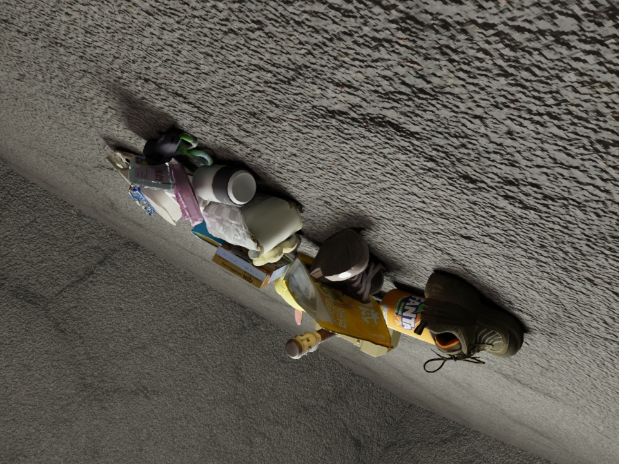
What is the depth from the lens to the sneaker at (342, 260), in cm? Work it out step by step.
Edges: (319, 247), (383, 280)
Actual size across the line of sight ≈ 12.5 cm
Size in pixels = √((383 - 319)² + (280 - 247)²) = 72 px
Focal length ≈ 590 px
Distance from the camera = focal length · actual size / size in pixels = 590 · 12.5 / 72 = 102.4 cm
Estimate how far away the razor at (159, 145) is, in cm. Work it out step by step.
Edges: (143, 155), (180, 140)
Actual size across the line of sight ≈ 6.7 cm
Size in pixels = √((180 - 143)² + (155 - 140)²) = 40 px
Distance from the camera = focal length · actual size / size in pixels = 590 · 6.7 / 40 = 98.8 cm
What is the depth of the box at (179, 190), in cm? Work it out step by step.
Edges: (130, 164), (203, 218)
Actual size across the line of sight ≈ 16.1 cm
Size in pixels = √((203 - 130)² + (218 - 164)²) = 91 px
Distance from the camera = focal length · actual size / size in pixels = 590 · 16.1 / 91 = 104.4 cm
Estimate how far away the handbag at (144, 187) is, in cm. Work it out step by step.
Edges: (130, 153), (174, 225)
Actual size across the line of sight ≈ 18.8 cm
Size in pixels = √((174 - 130)² + (225 - 153)²) = 84 px
Distance from the camera = focal length · actual size / size in pixels = 590 · 18.8 / 84 = 132.0 cm
